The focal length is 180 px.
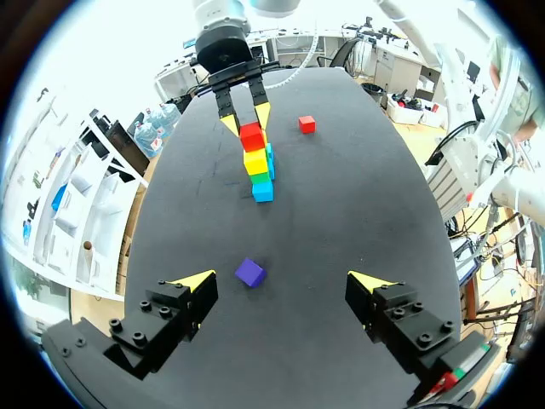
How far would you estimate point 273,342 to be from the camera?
206mm

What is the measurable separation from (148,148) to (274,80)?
1.860 metres

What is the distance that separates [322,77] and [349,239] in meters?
0.652

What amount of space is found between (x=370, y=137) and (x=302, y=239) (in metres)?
0.299

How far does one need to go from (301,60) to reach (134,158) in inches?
106.97

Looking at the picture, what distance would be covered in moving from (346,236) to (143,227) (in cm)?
43.1

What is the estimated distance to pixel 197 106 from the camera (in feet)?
1.876

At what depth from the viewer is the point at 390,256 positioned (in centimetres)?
24.3

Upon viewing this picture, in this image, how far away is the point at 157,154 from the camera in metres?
1.728

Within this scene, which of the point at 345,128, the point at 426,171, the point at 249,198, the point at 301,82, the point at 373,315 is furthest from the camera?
the point at 426,171

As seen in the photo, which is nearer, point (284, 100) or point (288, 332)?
point (288, 332)

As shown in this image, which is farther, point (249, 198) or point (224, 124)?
point (224, 124)

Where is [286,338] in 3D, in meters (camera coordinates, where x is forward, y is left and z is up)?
(0.208, -0.008, -0.187)

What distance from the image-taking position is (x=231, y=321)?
8.95 inches

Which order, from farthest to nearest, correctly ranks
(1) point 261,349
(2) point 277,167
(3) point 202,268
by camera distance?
(2) point 277,167 > (3) point 202,268 > (1) point 261,349

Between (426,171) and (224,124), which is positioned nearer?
(224,124)

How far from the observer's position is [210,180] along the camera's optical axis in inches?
14.28

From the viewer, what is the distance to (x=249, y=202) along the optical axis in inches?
12.74

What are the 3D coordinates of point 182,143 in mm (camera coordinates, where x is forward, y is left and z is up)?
(453, 293, 194)

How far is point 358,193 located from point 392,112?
1855 millimetres

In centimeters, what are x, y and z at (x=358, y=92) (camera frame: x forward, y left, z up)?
(48.4, -27.1, 40.2)

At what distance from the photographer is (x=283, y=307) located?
0.762 ft

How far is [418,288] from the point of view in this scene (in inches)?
8.13
